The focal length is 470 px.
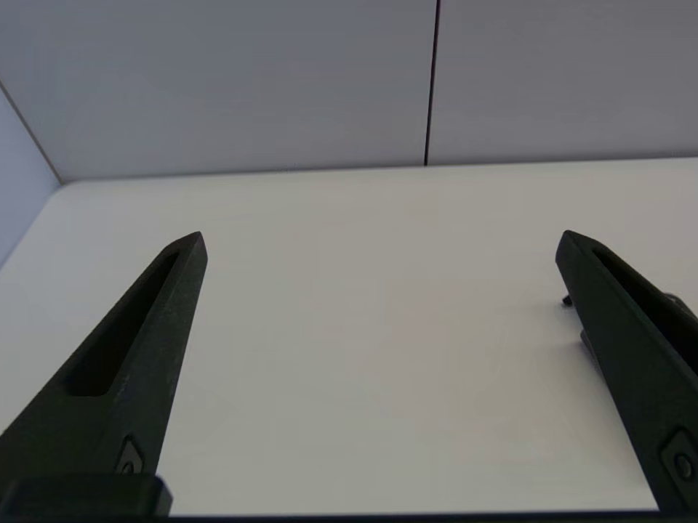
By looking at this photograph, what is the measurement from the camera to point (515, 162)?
503 millimetres

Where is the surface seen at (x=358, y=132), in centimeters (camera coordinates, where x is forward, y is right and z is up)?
(48.1, 1.0, 13.2)

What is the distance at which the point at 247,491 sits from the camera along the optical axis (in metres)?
0.286

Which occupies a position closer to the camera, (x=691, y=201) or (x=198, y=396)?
(x=198, y=396)

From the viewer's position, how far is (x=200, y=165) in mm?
511

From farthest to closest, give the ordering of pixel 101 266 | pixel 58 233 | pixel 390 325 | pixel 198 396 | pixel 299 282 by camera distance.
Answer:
pixel 58 233
pixel 101 266
pixel 299 282
pixel 390 325
pixel 198 396

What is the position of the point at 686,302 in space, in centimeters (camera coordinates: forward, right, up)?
(36.5, 26.6, -3.3)

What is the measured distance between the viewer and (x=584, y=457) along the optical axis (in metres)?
0.288

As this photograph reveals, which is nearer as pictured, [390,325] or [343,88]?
[390,325]

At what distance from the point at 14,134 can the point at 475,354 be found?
475 millimetres

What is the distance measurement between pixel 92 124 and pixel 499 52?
39.8 cm

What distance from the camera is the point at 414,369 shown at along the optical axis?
1.109 feet

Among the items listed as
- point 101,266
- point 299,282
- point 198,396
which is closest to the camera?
point 198,396

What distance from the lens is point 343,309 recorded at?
1.244 ft

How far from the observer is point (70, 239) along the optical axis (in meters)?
0.458

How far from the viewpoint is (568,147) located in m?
0.488

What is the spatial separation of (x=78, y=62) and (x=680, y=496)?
511 millimetres

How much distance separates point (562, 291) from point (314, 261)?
0.210 meters

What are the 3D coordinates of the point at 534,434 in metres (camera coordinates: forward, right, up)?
(0.300, 0.120, -0.112)

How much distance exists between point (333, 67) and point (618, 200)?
301 mm

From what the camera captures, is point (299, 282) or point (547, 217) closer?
point (299, 282)

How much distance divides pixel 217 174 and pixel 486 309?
322mm

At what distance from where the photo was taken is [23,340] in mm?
376
